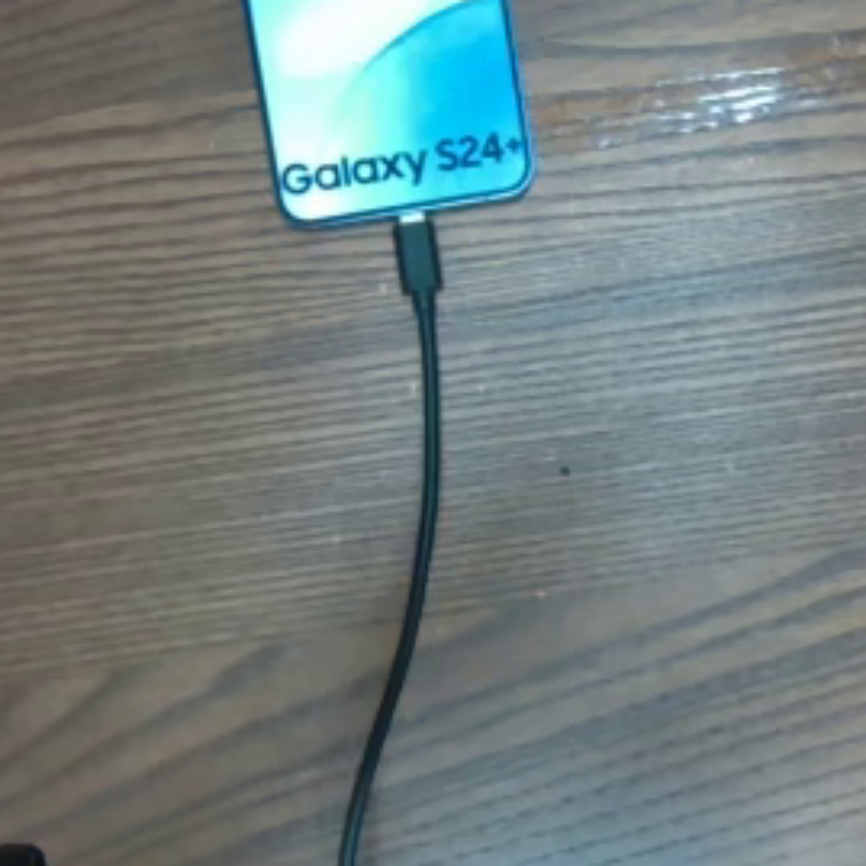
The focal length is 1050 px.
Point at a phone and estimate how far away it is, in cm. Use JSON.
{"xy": [381, 33], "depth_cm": 29.7}
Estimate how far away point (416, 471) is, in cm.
31.6
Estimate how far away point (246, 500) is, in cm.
31.5
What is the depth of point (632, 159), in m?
0.311
